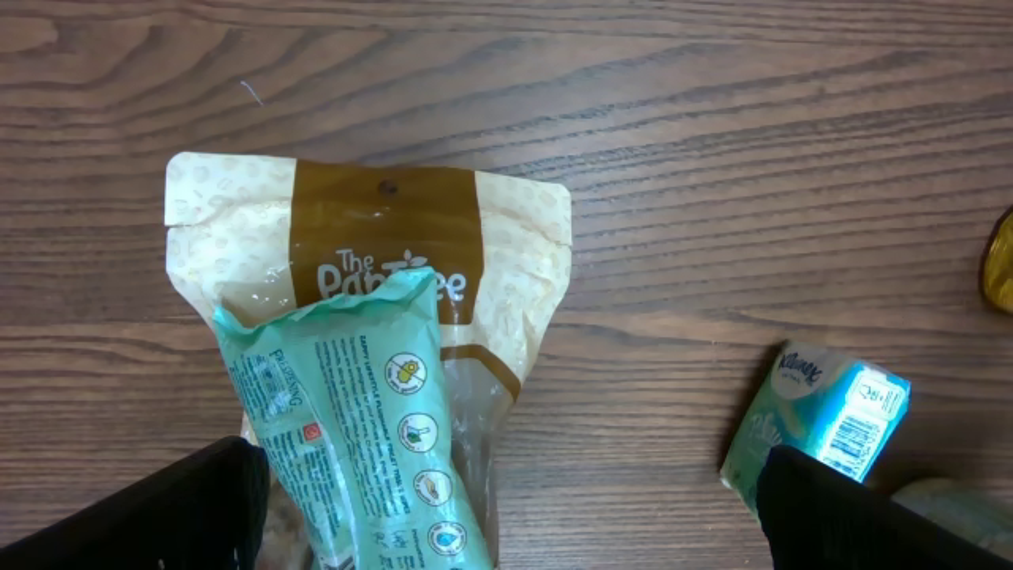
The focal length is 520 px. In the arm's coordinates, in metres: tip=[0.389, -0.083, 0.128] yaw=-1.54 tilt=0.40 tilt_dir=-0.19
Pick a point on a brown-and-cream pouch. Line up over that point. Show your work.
Brown-and-cream pouch: pixel (380, 238)
Where the gripper would land: (480, 357)
Gap right in the picture ≈ -0.037 m
Gap up in the picture ≈ 0.045 m
Picture right, in the arm's axes = (cos(yaw), sin(yaw)) = (cos(-1.54), sin(-1.54)) = (0.031, -1.000)
Picture up, in the arm's axes = (-sin(yaw), cos(yaw)) = (1.000, 0.031)
Move = gap right × picture right + gap up × picture up = -0.037 × (0.031, -1.000) + 0.045 × (1.000, 0.031) = (0.044, 0.038) m
Target = tip + move = (0.389, -0.083) + (0.044, 0.038) = (0.433, -0.045) m
Distance to move = √(0.044² + 0.038²) = 0.058 m
Lined up to begin with (within 0.02 m)? 0.058 ≥ 0.02, so no
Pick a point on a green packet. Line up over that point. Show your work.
Green packet: pixel (356, 428)
Where the gripper would land: (480, 357)
Gap right in the picture ≈ -0.040 m
Gap up in the picture ≈ -0.015 m
Picture right, in the arm's axes = (cos(yaw), sin(yaw)) = (cos(-1.54), sin(-1.54)) = (0.031, -1.000)
Picture up, in the arm's axes = (-sin(yaw), cos(yaw)) = (1.000, 0.031)
Move = gap right × picture right + gap up × picture up = -0.040 × (0.031, -1.000) + (-0.015) × (1.000, 0.031) = (-0.016, 0.040) m
Target = tip + move = (0.389, -0.083) + (-0.016, 0.040) = (0.373, -0.043) m
Distance to move = √((-0.016)² + 0.040²) = 0.043 m
Lined up to begin with (within 0.02 m)? 0.043 ≥ 0.02, so no
